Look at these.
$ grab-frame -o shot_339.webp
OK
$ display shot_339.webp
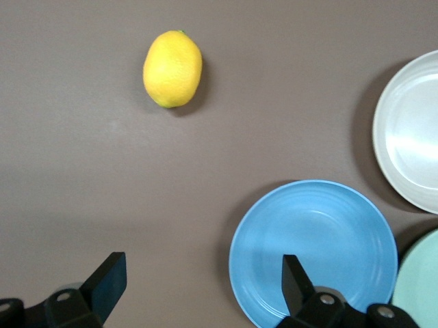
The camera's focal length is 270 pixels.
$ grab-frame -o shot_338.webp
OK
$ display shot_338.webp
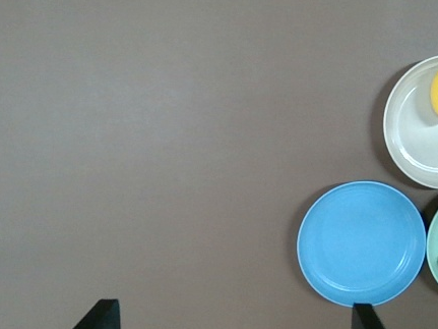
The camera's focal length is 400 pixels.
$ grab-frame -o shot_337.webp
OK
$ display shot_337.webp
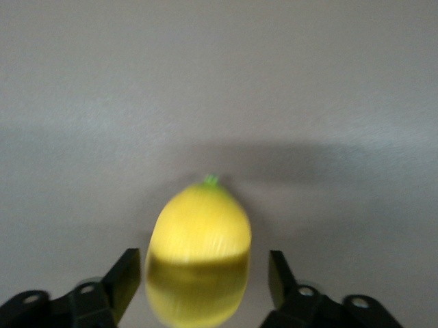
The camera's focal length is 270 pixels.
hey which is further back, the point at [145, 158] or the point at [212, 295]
the point at [145, 158]
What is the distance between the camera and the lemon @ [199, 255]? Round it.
approx. 15 centimeters
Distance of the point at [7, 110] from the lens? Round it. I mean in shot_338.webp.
approx. 64 centimeters
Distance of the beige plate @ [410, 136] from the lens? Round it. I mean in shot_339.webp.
approx. 32 centimeters
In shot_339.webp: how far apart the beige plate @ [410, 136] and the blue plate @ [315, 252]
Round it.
approx. 18 centimeters
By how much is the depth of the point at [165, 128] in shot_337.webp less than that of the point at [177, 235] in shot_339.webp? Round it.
14 centimeters
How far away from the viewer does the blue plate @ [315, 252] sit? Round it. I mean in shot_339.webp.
approx. 33 centimeters
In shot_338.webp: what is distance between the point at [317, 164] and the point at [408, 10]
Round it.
approx. 27 centimeters
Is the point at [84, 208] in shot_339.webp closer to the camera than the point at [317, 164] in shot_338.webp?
yes
